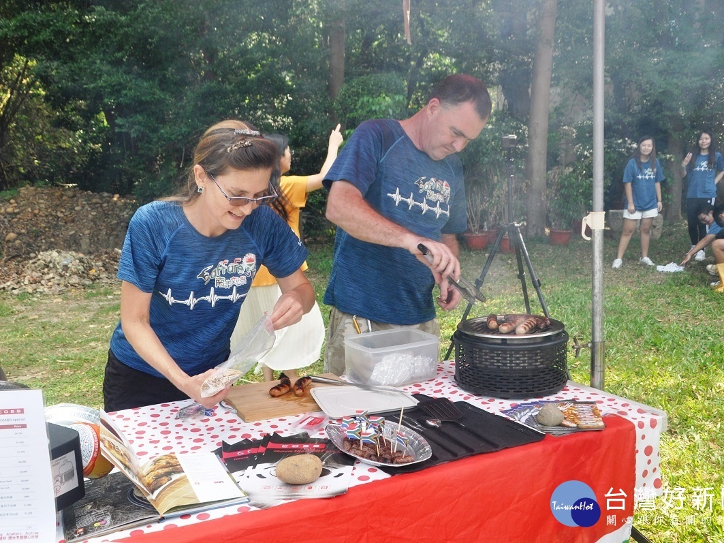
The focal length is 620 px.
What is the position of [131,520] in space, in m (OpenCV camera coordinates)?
(-0.47, 0.50, 1.24)

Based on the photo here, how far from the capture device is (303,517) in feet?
4.24

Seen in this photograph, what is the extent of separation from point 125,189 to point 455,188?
423 inches

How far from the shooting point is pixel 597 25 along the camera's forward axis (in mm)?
2275

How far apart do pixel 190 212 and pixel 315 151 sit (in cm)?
909

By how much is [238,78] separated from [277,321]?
910 cm

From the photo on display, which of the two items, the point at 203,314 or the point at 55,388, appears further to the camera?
the point at 55,388

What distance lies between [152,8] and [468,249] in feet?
20.6

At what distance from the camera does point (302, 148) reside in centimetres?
1071

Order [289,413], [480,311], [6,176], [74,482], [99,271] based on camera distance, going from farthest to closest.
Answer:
[6,176]
[99,271]
[480,311]
[289,413]
[74,482]

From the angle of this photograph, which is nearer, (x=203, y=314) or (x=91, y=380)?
(x=203, y=314)

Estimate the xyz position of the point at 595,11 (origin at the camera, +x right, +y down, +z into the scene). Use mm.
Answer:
(840, -934, 2263)

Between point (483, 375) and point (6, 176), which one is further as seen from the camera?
point (6, 176)

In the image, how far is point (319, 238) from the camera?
11251 mm

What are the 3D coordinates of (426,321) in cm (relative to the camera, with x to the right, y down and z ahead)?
(27, 21, 260)

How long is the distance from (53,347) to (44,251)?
4201 mm

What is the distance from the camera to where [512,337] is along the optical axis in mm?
1896

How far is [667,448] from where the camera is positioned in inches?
133

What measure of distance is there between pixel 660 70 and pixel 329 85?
17.0 feet

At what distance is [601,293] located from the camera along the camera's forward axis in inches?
90.7

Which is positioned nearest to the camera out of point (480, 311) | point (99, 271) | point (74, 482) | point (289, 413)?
point (74, 482)

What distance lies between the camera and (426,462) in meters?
1.49

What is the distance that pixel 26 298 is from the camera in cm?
795
